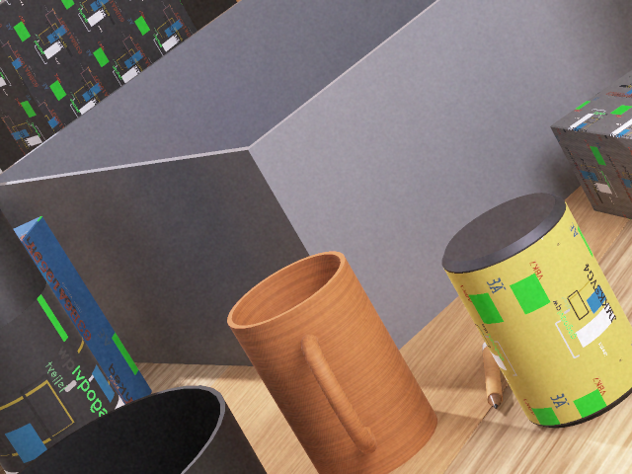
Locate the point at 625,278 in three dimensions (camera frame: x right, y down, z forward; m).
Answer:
(0.189, 0.026, 1.158)

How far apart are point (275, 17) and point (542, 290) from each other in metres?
0.73

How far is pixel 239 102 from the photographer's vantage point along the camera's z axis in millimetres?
1647

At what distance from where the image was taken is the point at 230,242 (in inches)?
49.95

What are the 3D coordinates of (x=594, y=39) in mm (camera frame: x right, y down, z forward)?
(199, -141, 1350)

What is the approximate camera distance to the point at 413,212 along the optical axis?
49.31 inches

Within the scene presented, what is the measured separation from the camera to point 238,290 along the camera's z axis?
1.30 m

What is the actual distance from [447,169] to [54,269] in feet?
0.97

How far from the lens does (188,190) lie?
126.7 cm

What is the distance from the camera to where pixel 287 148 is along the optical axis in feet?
3.93

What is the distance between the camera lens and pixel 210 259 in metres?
1.30

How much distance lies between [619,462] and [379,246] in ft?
1.03

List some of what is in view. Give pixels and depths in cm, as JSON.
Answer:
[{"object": "can", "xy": [543, 309], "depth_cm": 99.3}, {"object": "mug", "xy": [333, 367], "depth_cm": 106.6}]

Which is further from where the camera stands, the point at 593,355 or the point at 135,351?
the point at 135,351

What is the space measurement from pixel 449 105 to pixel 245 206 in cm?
15.9

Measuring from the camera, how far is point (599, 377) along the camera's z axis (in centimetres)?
100.8

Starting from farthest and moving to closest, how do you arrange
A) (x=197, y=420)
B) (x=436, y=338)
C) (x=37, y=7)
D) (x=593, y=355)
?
1. (x=37, y=7)
2. (x=436, y=338)
3. (x=197, y=420)
4. (x=593, y=355)

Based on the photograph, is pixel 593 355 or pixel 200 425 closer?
pixel 593 355
